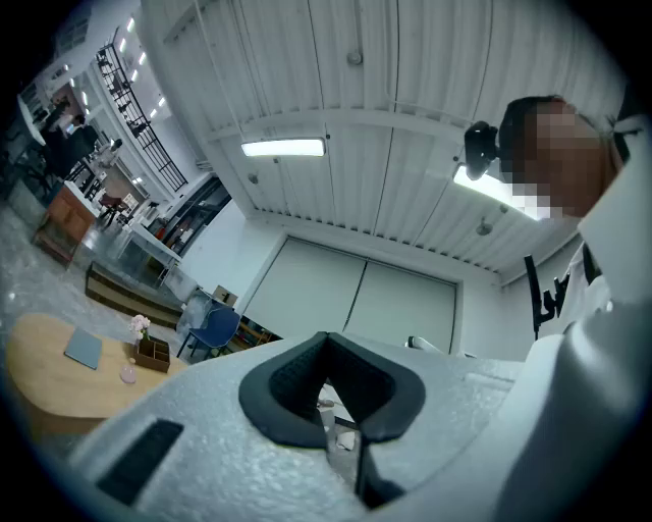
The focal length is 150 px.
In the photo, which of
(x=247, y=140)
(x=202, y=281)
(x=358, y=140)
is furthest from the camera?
(x=202, y=281)

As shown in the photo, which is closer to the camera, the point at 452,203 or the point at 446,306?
the point at 452,203

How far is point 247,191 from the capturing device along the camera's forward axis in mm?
2951

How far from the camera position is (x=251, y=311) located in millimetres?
2492

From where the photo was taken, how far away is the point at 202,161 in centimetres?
547.8

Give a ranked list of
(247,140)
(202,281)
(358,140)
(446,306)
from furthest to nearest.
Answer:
1. (202,281)
2. (446,306)
3. (247,140)
4. (358,140)

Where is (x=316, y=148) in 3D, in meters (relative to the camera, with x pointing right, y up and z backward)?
(-0.095, 1.079, -1.365)

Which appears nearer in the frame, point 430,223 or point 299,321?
point 430,223

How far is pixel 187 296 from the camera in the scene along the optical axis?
2394 millimetres

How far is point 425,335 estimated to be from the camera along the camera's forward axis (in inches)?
78.82

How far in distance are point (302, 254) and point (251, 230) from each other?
4.401 feet

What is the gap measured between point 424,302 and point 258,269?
3.00m

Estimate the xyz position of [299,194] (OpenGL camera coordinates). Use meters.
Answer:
(-0.460, 1.048, -2.512)

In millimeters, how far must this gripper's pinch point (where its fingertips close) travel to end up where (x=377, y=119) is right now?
1663

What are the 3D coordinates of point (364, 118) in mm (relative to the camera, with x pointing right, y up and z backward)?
(356, 1263, -1119)

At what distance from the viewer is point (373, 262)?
2755mm

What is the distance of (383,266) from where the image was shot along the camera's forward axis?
2.69 m

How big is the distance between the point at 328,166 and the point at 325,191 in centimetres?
42.9

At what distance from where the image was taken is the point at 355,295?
248.5 centimetres

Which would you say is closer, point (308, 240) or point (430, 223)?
point (430, 223)

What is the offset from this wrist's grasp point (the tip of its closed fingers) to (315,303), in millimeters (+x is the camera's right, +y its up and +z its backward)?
(-183, -753, -2370)

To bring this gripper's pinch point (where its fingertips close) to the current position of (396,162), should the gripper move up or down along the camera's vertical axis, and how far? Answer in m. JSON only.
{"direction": "up", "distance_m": 1.085}

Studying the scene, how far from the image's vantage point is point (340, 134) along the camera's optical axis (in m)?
1.43

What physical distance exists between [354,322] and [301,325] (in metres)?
0.84

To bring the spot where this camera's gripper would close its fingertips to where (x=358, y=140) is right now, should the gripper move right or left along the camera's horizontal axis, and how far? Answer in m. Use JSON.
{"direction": "right", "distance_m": 0.345}

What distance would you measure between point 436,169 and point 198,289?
3590 mm

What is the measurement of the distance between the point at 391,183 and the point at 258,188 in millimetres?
2419
